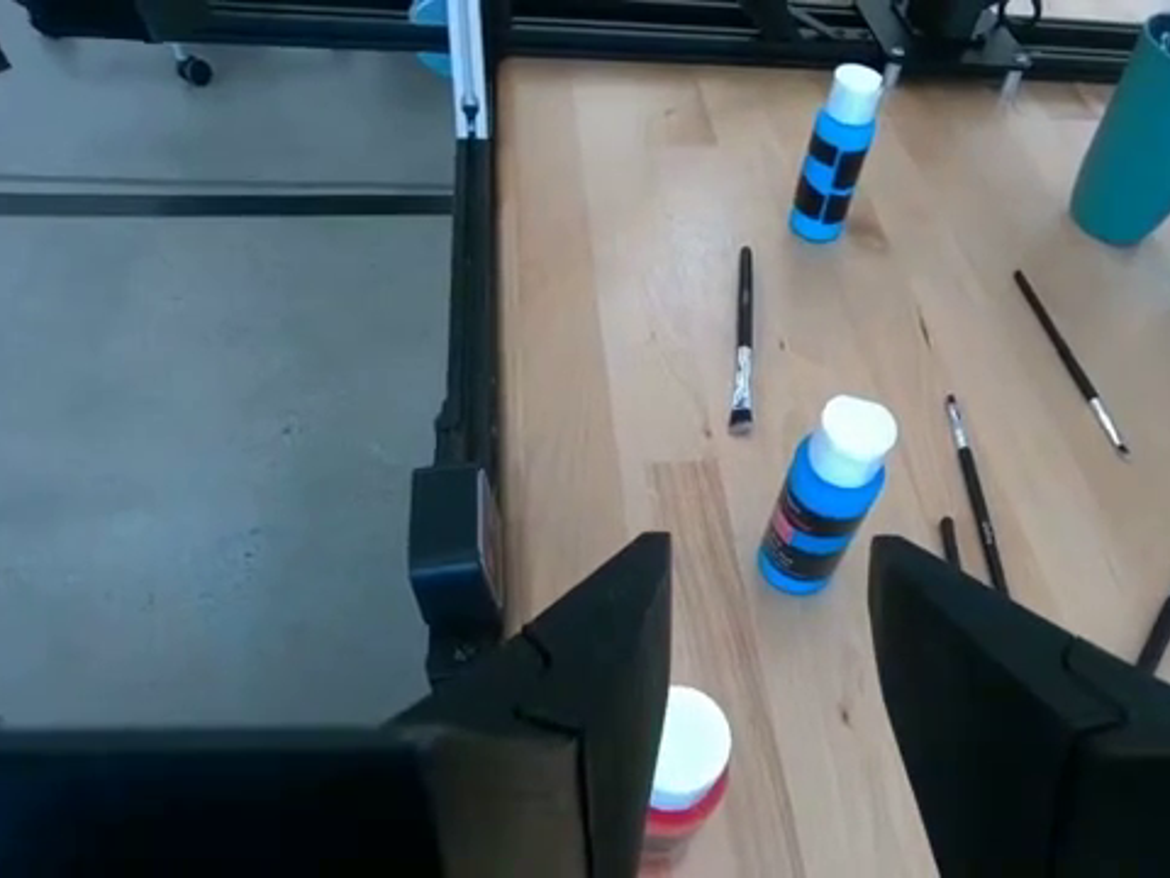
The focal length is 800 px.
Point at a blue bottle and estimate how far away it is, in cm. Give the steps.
Location: (832, 488)
Edge pixels: (786, 481), (866, 511)
Size in pixels = √((866 - 786)² + (511 - 481)²) = 85 px
Actual size ≈ 3.1 cm
Depth = focal length · actual size / size in pixels = 800 · 3.1 / 85 = 29.2 cm
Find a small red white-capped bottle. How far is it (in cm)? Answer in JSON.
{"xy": [695, 732], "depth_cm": 20.1}
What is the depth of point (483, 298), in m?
0.417
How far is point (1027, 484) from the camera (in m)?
0.395
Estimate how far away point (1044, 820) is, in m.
0.063
